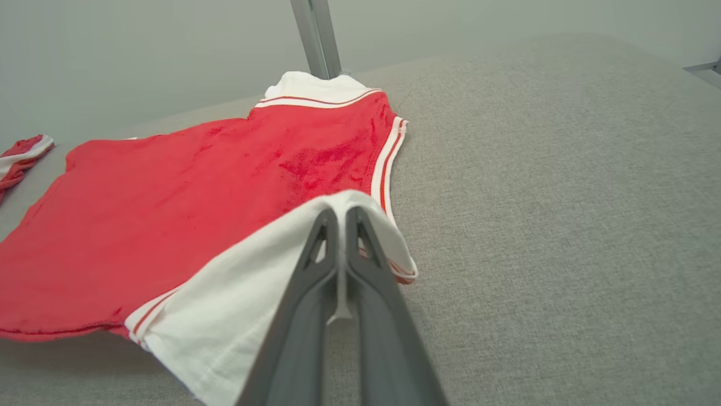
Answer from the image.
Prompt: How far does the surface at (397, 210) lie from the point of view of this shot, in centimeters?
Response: About 27 cm

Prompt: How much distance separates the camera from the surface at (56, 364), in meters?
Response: About 0.23 m

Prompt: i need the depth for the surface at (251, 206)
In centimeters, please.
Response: About 28 cm

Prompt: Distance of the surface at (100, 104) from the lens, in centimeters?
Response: About 77 cm

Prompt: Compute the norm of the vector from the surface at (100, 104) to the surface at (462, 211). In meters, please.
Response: About 0.92 m

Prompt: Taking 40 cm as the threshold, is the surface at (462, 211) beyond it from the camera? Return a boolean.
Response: False

